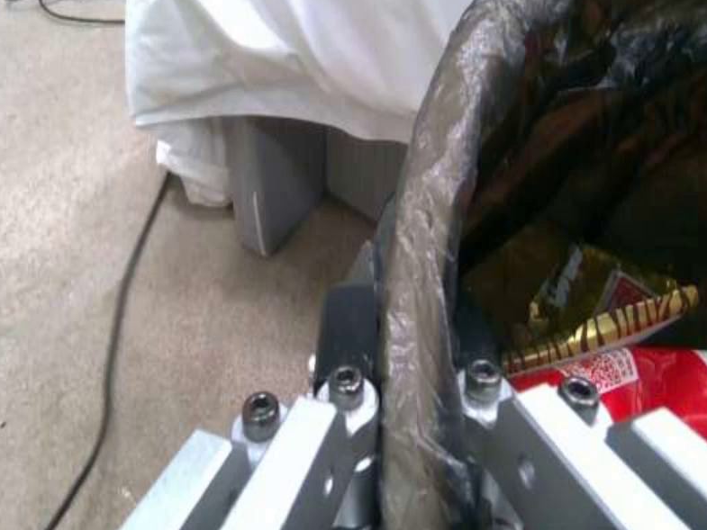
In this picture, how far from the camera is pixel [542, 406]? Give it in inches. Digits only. 3.3
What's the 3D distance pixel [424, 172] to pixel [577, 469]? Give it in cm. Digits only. 6.2
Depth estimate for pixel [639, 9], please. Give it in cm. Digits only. 14.6
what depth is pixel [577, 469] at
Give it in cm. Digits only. 7.2
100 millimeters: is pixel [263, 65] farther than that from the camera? yes
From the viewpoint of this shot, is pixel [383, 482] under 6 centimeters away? no
